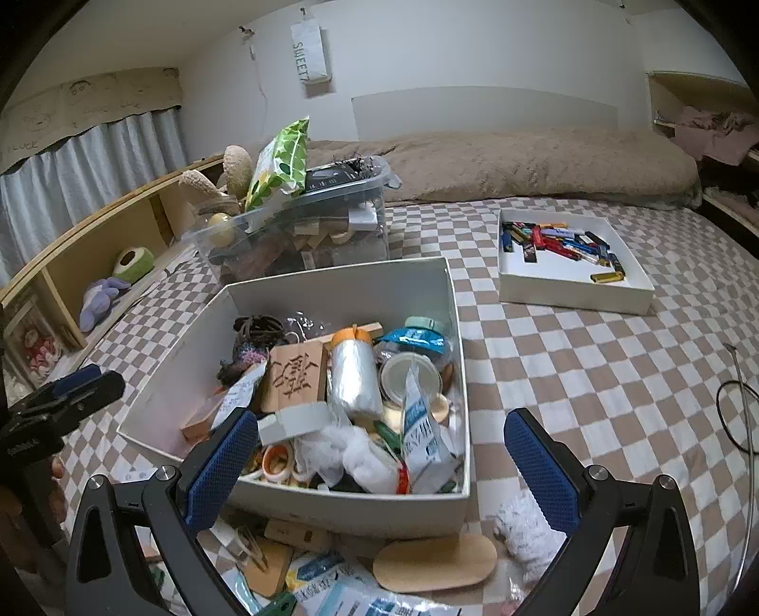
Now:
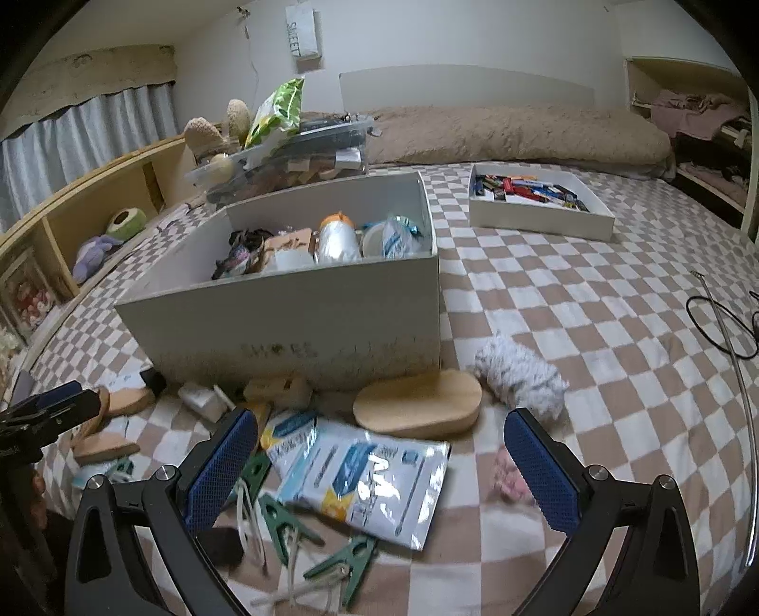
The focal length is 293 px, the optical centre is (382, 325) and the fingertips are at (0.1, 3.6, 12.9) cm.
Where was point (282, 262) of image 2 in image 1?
[291, 421]
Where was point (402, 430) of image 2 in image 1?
[420, 592]
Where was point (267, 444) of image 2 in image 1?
[292, 585]
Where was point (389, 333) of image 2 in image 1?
[409, 524]
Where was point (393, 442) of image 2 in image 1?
[411, 602]
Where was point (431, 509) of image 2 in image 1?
out of view
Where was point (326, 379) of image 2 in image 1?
[346, 533]
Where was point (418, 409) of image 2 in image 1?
[436, 575]
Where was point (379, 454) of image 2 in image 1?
[397, 611]
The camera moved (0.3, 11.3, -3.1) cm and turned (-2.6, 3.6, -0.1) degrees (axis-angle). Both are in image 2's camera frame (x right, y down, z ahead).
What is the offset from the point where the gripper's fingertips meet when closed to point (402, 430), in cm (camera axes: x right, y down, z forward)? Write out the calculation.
In image 1: (420, 592)
Lens distortion: too large to triangulate
Depth by eye ~ 18.2 cm
Right of the camera ~ 1.3 cm
Down from the camera ~ 6.8 cm
Offset = (right, down, depth) - fingertips = (1.3, 6.8, 18.2) - (0.1, 3.6, 12.9) = (1.2, 3.2, 5.3) cm
Between the fingers? no
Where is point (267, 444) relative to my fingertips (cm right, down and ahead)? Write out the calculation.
In image 1: (292, 585)
Lens distortion: too large to triangulate
Depth by eye ~ 19.1 cm
Right of the camera ~ -8.5 cm
Down from the camera ~ 8.7 cm
Offset = (right, down, depth) - fingertips = (-8.5, 8.7, 19.1) - (0.1, 3.6, 12.9) = (-8.6, 5.1, 6.2) cm
Between the fingers? no
